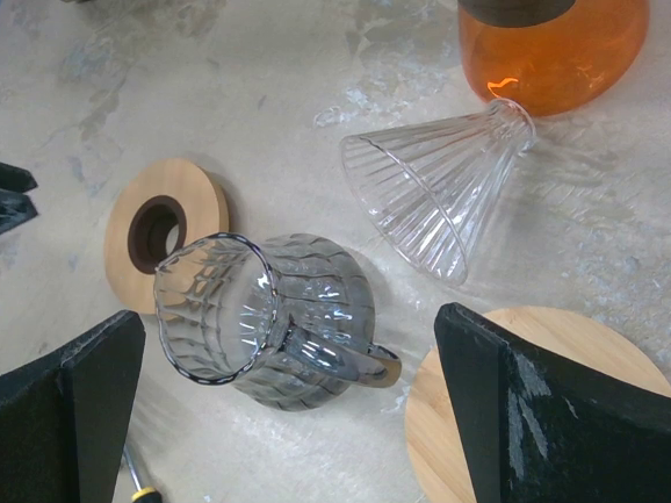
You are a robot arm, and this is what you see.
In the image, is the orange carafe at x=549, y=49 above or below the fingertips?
Above.
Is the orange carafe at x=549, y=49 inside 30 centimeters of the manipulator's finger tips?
Yes.
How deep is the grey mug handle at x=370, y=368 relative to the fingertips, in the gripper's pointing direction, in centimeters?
4.9
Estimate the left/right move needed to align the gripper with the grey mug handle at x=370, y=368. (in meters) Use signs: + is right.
0.041
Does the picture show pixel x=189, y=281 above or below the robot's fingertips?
Above.
